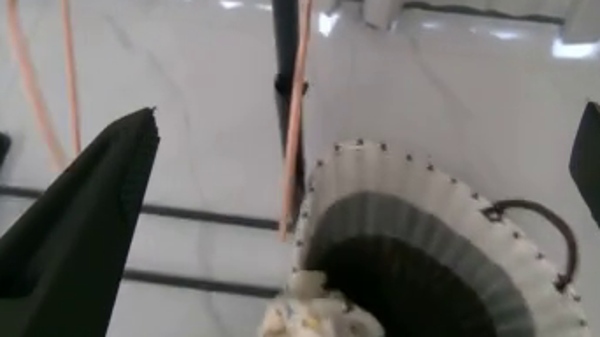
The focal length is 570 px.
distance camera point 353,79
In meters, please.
1.38
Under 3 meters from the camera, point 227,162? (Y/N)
Y
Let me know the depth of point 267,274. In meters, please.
1.21
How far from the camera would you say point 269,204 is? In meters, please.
1.26
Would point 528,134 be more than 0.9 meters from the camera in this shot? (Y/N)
Y
